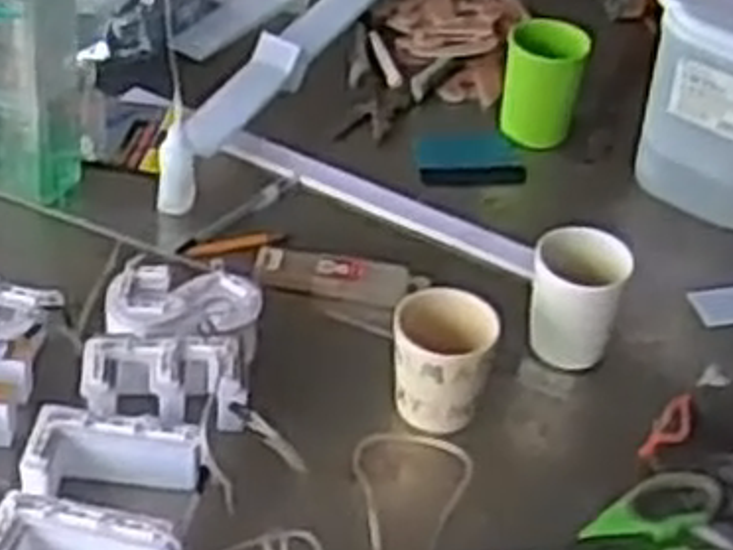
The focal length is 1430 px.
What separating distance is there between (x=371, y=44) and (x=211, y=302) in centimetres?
49.5

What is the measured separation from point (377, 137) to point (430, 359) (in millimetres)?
405

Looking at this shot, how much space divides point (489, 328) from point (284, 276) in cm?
21.4

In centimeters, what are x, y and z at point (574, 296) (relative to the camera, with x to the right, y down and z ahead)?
(15.9, 1.6, 109.5)

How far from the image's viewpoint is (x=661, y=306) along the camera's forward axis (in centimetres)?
124.3

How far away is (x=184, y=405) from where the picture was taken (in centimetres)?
100.8

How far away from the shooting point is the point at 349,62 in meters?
1.444

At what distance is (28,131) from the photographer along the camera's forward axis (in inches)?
46.92

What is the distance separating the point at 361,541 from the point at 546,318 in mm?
252

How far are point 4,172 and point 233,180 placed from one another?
0.199 m

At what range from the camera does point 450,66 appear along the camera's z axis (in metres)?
1.460

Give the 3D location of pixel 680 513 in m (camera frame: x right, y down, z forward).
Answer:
(0.221, 0.166, 1.017)

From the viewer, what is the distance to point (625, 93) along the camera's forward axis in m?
1.598

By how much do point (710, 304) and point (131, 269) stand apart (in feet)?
1.616

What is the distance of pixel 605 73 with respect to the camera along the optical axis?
158.7 centimetres

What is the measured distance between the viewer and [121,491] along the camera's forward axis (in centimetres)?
95.9

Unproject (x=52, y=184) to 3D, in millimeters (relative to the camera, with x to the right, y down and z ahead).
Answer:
(-270, -79, 1227)

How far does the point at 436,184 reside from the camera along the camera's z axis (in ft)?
4.408
